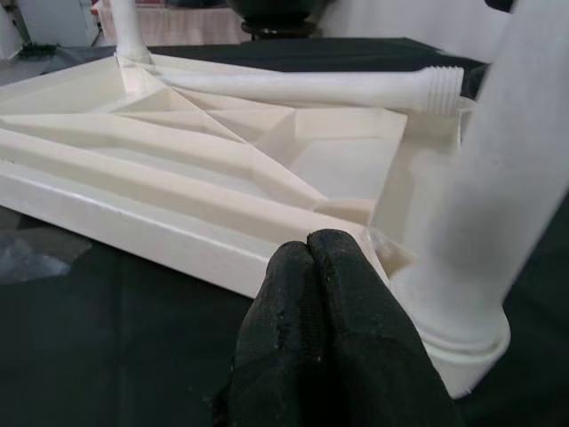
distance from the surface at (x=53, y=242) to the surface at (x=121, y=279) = 65 mm.
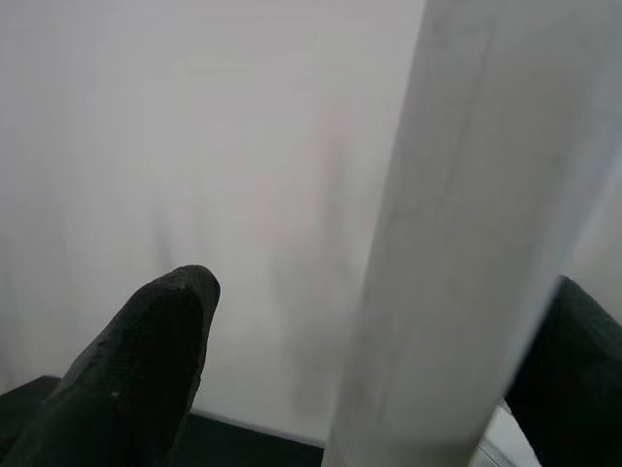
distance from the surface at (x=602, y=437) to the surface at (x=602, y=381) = 20 mm.
